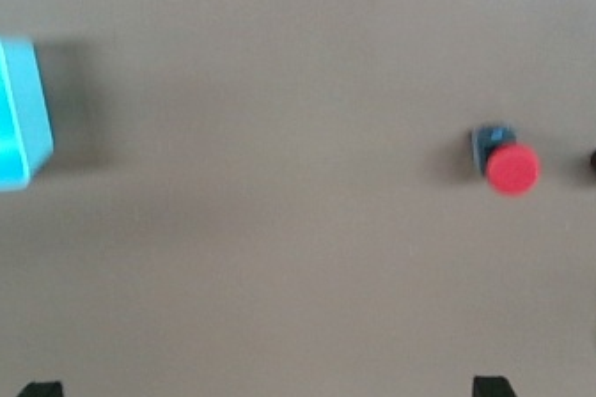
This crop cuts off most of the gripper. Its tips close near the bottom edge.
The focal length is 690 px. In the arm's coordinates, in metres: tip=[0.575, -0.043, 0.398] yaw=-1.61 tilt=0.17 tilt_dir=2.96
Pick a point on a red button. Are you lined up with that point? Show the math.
Red button: at (513, 163)
Where the gripper would land: (314, 82)
Error right in the image ≈ 0.146 m
Error up in the image ≈ -0.048 m
Image right, in the arm's axes = (cos(yaw), sin(yaw)) = (cos(-1.61), sin(-1.61)) = (-0.039, -0.999)
Image up, in the arm's axes = (-sin(yaw), cos(yaw)) = (0.999, -0.039)
Move = error right × image right + error up × image up = 0.146 × (-0.039, -0.999) + (-0.048) × (0.999, -0.039) = (-0.054, -0.144) m
Goal = tip + move = (0.575, -0.043) + (-0.054, -0.144) = (0.521, -0.187) m
Length of the move = √((-0.054)² + (-0.144)²) = 0.154 m
Lined up (within 0.02 m)? 0.154 ≥ 0.02, so no
